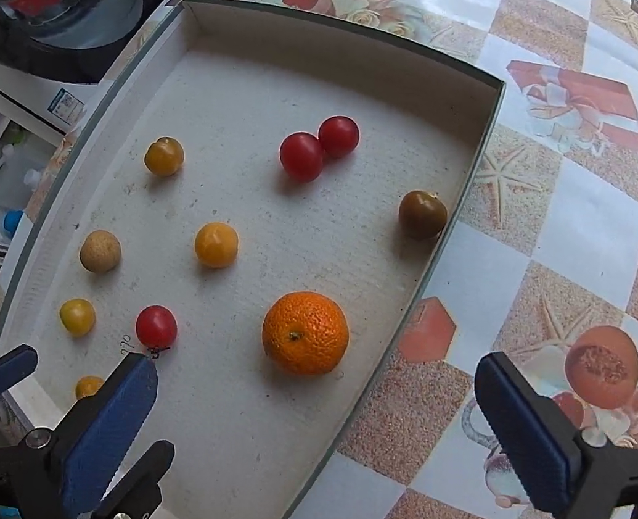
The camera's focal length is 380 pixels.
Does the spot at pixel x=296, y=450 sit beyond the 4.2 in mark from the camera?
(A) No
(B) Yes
(B)

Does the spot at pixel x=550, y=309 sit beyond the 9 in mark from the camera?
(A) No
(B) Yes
(A)

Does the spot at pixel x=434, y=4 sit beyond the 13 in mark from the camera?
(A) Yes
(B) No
(B)

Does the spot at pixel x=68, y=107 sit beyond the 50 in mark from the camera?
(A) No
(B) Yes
(A)

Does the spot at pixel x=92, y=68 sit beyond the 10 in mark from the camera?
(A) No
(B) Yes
(B)

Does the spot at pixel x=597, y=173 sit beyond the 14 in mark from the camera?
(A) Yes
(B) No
(B)

